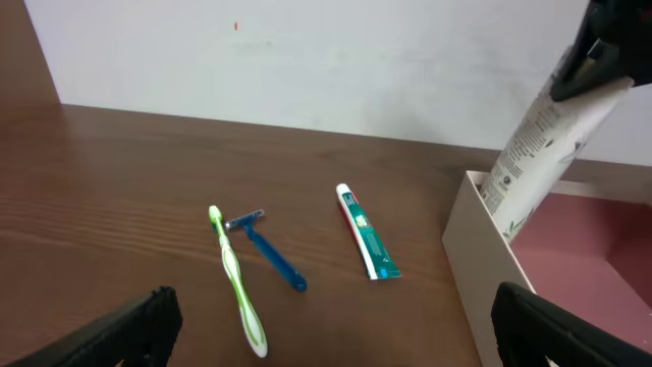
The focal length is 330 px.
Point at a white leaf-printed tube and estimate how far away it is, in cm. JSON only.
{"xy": [557, 125], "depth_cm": 24.3}
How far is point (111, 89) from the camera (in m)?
0.61
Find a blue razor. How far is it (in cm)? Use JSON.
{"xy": [242, 222], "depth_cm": 36.9}
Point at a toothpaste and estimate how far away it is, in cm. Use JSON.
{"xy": [381, 268], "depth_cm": 32.1}
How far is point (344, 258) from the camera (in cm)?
34.2
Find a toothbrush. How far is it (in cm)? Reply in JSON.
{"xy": [252, 326], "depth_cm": 25.4}
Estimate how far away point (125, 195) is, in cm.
40.3
